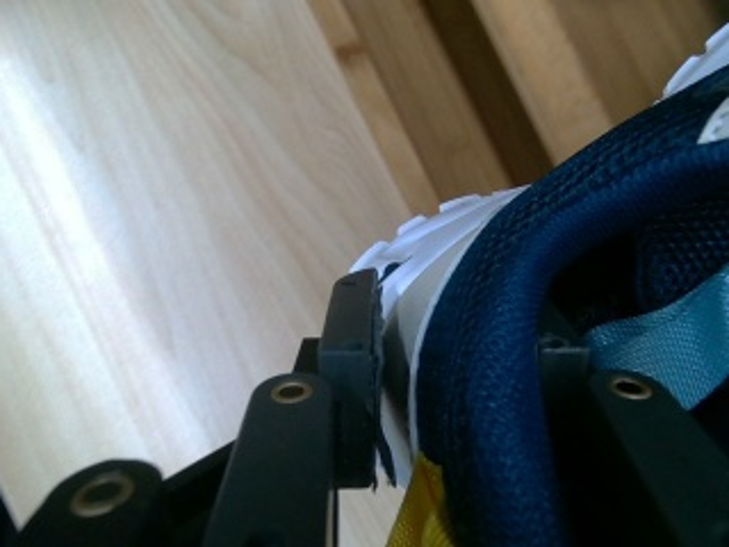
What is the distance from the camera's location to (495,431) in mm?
64

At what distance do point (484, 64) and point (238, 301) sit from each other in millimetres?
249

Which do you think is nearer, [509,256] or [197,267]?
[509,256]

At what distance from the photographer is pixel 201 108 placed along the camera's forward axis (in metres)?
0.34

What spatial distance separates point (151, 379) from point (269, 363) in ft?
0.24

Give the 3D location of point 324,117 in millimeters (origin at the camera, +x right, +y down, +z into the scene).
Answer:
(-28, -110, 352)

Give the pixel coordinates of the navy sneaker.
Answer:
[707,192]

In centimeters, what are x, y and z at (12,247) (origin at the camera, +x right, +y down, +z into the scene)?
(-22.0, -1.6, 31.9)

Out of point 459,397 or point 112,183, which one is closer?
point 459,397

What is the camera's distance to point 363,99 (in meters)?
0.35

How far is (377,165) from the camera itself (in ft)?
1.16

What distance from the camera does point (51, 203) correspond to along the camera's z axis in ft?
1.06

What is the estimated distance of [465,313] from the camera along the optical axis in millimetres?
73

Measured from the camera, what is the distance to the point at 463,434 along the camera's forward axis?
0.215ft

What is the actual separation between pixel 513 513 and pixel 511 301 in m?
0.03

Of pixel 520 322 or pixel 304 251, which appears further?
pixel 304 251

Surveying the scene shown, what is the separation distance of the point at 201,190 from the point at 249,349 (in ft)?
0.36

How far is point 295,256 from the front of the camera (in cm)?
34.1
